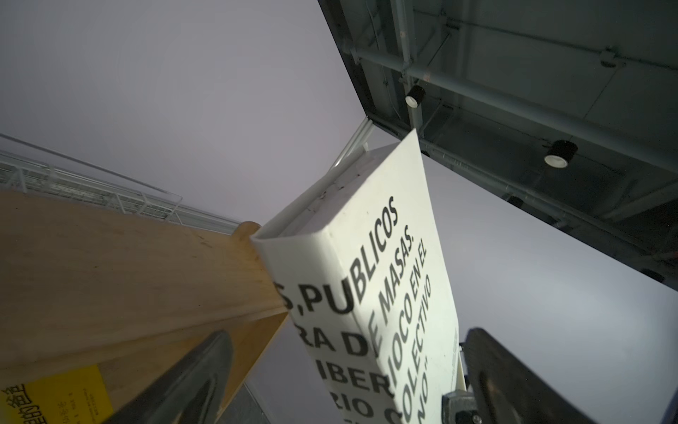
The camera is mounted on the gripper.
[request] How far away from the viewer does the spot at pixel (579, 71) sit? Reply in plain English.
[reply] Roughly 213.5 cm.
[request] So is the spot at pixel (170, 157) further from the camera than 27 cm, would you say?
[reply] yes
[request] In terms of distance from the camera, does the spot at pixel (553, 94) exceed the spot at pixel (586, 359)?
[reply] yes
